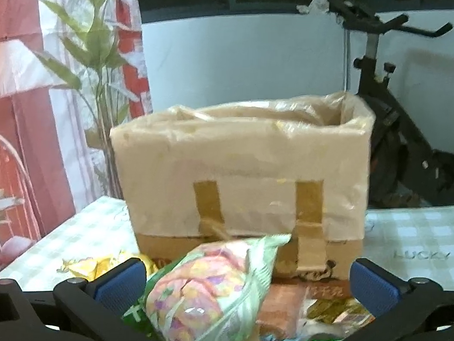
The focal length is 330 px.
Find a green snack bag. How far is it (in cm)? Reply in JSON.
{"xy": [202, 301], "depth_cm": 19.8}
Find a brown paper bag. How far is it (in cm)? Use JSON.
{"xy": [248, 169], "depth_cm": 33.3}
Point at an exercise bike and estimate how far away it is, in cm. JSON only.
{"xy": [403, 159], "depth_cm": 132.3}
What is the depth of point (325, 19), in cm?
159.0
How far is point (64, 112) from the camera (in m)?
0.688
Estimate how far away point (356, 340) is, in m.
0.060
